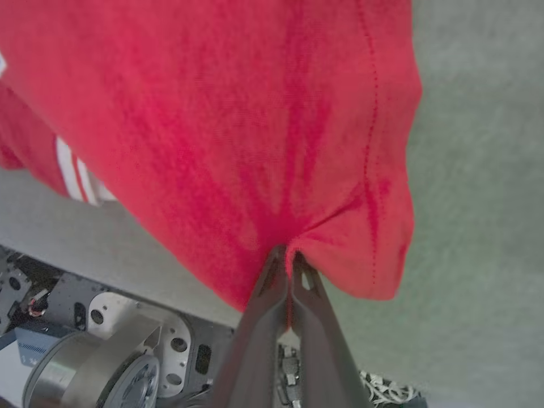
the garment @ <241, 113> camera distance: 10.7 cm.
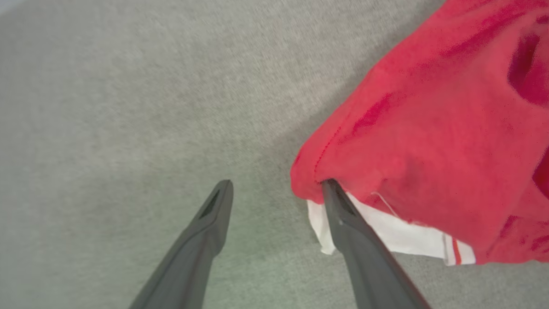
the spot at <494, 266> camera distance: 14.5 cm.
